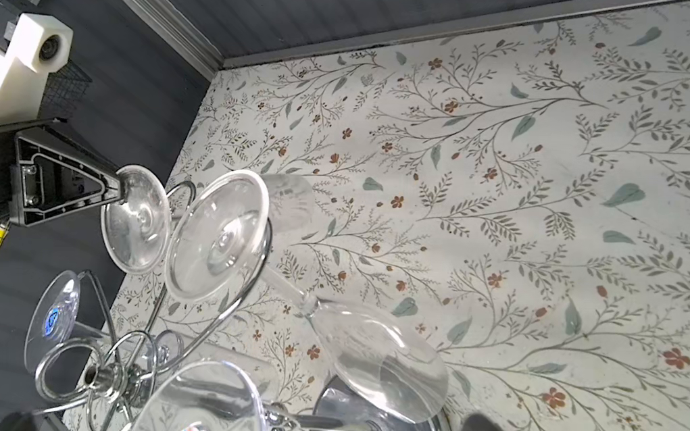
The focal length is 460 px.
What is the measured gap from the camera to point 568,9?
58.8 cm

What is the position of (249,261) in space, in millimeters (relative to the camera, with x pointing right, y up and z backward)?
(-45, -19, -205)

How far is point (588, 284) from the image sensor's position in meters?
0.47

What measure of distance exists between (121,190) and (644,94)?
49.6cm

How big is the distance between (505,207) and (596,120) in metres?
0.12

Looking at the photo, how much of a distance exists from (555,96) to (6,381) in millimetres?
912

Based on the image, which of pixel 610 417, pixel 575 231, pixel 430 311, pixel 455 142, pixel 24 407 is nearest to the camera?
pixel 610 417

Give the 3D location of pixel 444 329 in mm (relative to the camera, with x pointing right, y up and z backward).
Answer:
(94, -107, -508)

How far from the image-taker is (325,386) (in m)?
0.53

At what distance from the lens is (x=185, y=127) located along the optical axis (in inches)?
37.24

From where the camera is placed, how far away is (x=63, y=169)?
29.6cm

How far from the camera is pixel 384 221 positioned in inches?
23.26

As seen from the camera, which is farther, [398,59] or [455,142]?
[398,59]

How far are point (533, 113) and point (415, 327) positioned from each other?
258 millimetres

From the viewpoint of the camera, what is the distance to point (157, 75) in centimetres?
87.1

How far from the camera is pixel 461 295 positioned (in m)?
0.52

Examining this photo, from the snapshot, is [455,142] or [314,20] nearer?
[455,142]

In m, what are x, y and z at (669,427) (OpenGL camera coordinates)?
(0.229, -0.143, -0.408)

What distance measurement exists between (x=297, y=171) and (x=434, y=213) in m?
0.23

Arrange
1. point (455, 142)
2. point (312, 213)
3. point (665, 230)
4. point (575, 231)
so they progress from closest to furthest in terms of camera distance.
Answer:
point (665, 230), point (575, 231), point (455, 142), point (312, 213)

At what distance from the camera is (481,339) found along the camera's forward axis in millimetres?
488

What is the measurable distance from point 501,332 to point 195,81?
0.77 metres

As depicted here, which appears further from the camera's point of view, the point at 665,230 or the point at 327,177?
the point at 327,177
